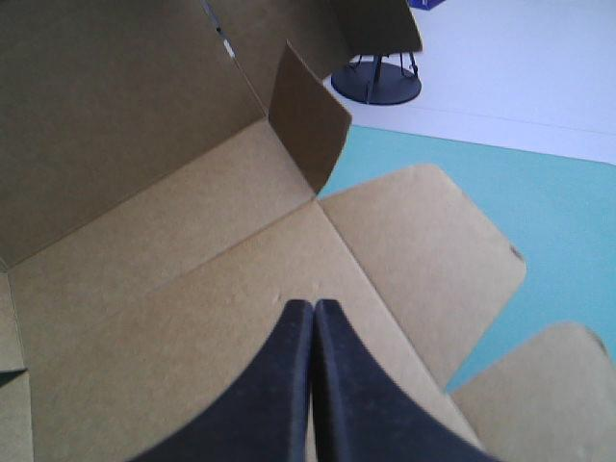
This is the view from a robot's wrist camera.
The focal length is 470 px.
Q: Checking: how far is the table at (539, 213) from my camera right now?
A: 23.4 inches
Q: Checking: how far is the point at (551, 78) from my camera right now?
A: 77.5 inches
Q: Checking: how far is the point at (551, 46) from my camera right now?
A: 83.0 inches
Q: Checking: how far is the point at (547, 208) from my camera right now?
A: 23.8 inches
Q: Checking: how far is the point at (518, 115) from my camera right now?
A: 74.0 inches
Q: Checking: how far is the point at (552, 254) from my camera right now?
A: 21.2 inches
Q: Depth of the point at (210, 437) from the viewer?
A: 2.5 inches
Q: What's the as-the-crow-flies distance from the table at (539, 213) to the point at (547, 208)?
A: 0.7 inches
